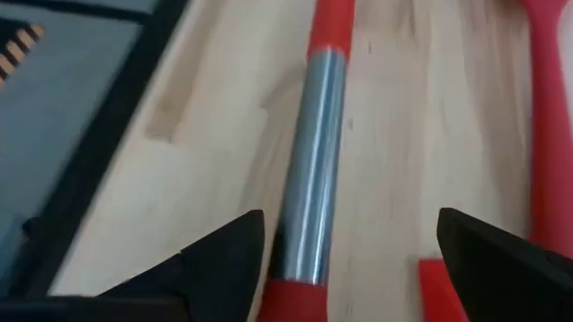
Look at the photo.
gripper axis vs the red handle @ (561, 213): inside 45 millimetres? No.
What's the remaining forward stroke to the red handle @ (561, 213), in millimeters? 29 millimetres.
